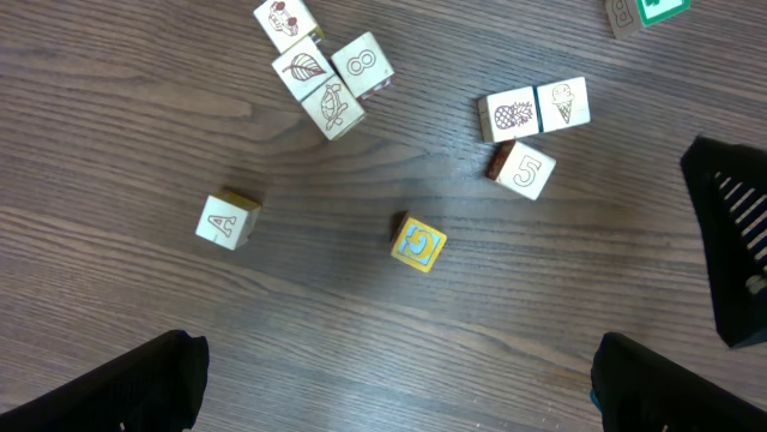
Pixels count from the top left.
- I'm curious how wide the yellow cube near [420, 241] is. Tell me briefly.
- The yellow cube near [420, 241]: about 3.2 cm.
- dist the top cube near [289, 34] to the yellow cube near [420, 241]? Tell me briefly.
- 15.8 cm or so.
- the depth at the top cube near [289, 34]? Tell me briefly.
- About 24.4 cm.
